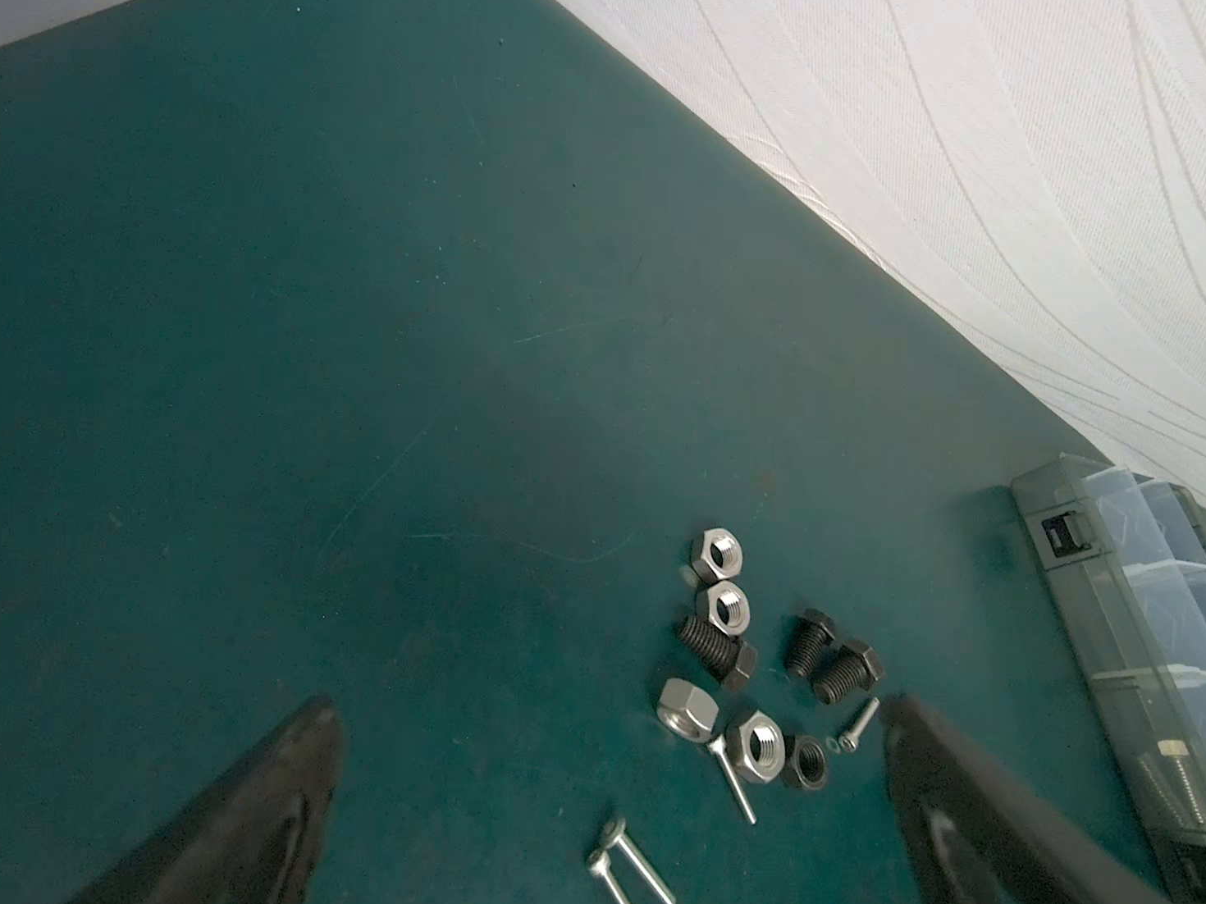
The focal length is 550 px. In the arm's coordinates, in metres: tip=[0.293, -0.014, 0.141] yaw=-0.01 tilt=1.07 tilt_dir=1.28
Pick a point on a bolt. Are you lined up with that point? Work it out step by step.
Bolt: at (1177, 755)
Where the gripper would land if it went straight down: (433, 759)
Gap right in the picture ~ 0.439 m
Gap up in the picture ~ -0.002 m
Picture right, in the arm's axes = (cos(yaw), sin(yaw)) = (cos(-0.01), sin(-0.01)) = (1.000, -0.010)
Picture up, in the arm's axes = (-sin(yaw), cos(yaw)) = (0.010, 1.000)
Move = gap right * picture right + gap up * picture up = 0.439 * (1.000, -0.010) + (-0.002) * (0.010, 1.000) = (0.439, -0.006) m
New position = tip + move = (0.293, -0.014) + (0.439, -0.006) = (0.732, -0.020) m
Length of the move = sqrt(0.439**2 + (-0.006)**2) = 0.439 m
Lined up (within 0.02 m)? 0.439 >= 0.02, so no
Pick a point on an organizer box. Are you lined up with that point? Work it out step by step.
Organizer box: at (1161, 652)
Where the gripper would land if it went straight down: (433, 759)
Gap right in the picture ~ 0.439 m
Gap up in the picture ~ 0.051 m
Picture right, in the arm's axes = (cos(yaw), sin(yaw)) = (cos(-0.01), sin(-0.01)) = (1.000, -0.010)
Picture up, in the arm's axes = (-sin(yaw), cos(yaw)) = (0.010, 1.000)
Move = gap right * picture right + gap up * picture up = 0.439 * (1.000, -0.010) + 0.051 * (0.010, 1.000) = (0.440, 0.047) m
New position = tip + move = (0.293, -0.014) + (0.440, 0.047) = (0.733, 0.033) m
Length of the move = sqrt(0.440**2 + 0.047**2) = 0.443 m
Lined up (within 0.02 m)? 0.443 >= 0.02, so no
